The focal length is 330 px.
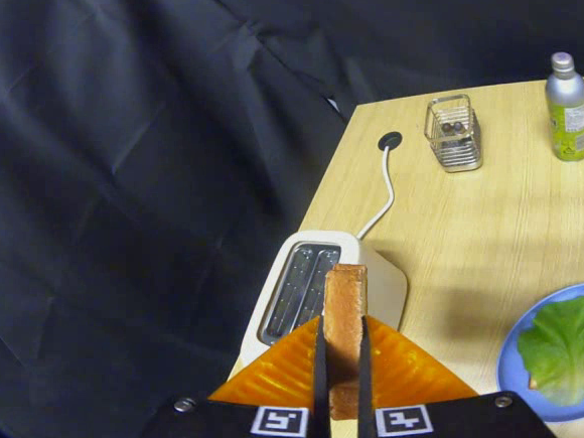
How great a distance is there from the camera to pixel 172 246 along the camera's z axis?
898mm

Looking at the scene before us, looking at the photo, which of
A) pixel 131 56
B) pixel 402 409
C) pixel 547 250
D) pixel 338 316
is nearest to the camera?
pixel 402 409

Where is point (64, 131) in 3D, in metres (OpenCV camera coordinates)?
(-0.604, -0.232, 0.682)

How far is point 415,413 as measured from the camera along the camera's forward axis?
0.218 ft

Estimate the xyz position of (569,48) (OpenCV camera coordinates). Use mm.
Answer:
(548, -385, 397)

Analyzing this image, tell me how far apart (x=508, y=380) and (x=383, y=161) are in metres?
0.514

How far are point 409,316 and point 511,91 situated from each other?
1.768ft

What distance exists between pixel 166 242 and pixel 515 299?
0.836 metres

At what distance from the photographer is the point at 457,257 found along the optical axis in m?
0.438

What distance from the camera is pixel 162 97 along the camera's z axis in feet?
2.640

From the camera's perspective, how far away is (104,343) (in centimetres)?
77.7

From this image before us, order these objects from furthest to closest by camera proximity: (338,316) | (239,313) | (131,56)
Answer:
(239,313) > (131,56) > (338,316)

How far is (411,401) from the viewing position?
0.078 meters

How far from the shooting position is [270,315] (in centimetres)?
39.7

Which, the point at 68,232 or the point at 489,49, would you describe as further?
the point at 68,232

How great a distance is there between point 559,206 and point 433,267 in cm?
21.8

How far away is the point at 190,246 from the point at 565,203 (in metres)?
0.899

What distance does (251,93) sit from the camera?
3.028 ft

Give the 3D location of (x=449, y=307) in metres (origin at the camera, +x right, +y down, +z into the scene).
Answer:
(0.211, 0.147, 0.405)

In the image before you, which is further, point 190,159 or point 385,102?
point 190,159

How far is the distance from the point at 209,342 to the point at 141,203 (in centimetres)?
53.0

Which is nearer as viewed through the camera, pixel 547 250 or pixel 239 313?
pixel 547 250

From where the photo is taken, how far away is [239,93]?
2.999 feet
